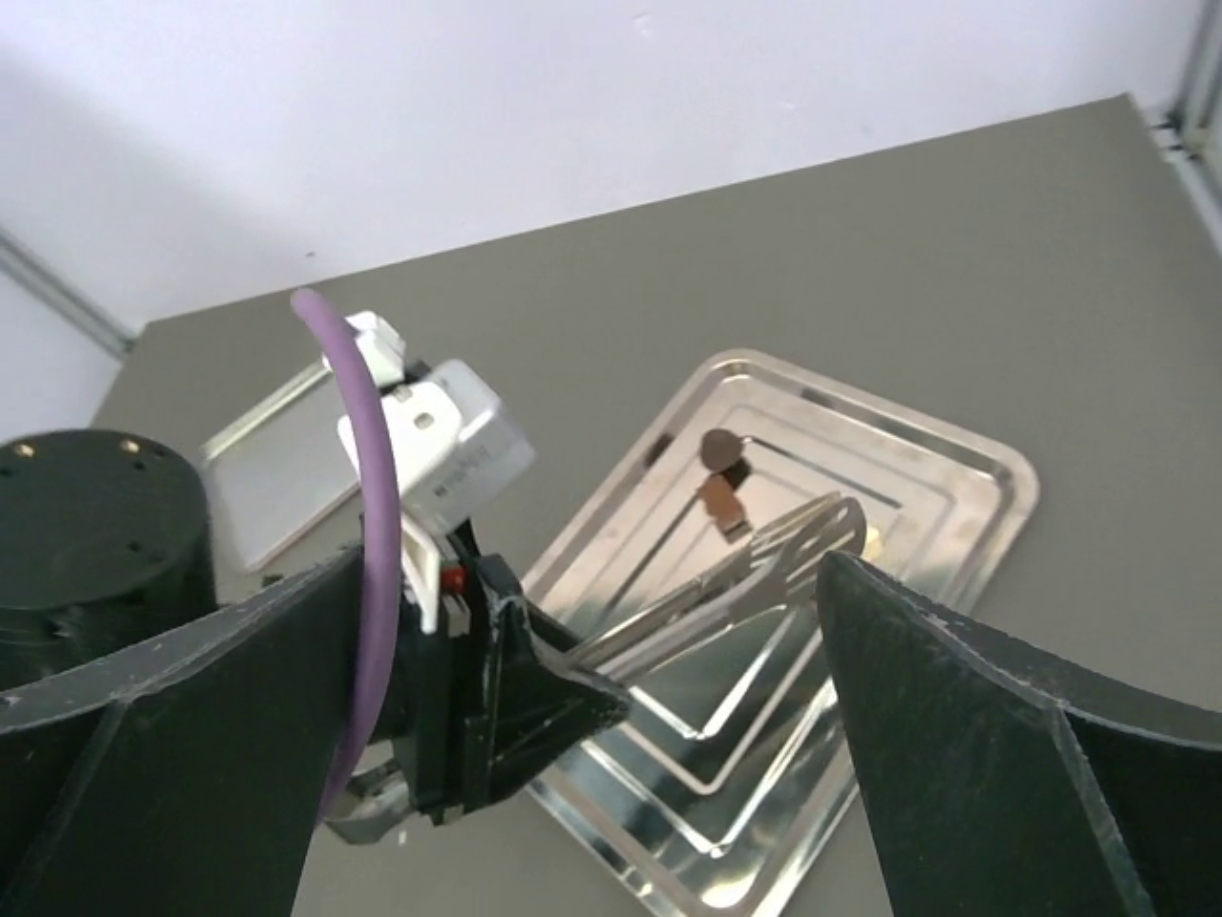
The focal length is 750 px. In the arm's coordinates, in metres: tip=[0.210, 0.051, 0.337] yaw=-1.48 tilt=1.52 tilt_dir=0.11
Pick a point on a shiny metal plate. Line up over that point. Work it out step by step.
Shiny metal plate: pixel (711, 801)
Spot straight below the gripper: (795, 849)
Gap right in the image: about -0.045 m
Gap up in the image: about 0.028 m
Image right, in the arm's axes = (cos(yaw), sin(yaw)) = (cos(-1.48), sin(-1.48)) = (0.091, -0.996)
Image up, in the arm's axes = (-sin(yaw), cos(yaw)) = (0.996, 0.091)
Move = gap right * image right + gap up * image up = -0.045 * (0.091, -0.996) + 0.028 * (0.996, 0.091) = (0.024, 0.047) m
New position = tip + move = (0.210, 0.051) + (0.024, 0.047) = (0.234, 0.098) m
Distance to move = sqrt(0.024^2 + 0.047^2) = 0.053 m
Lined up before the move (within 0.02 m)? 0.053 >= 0.02, so no
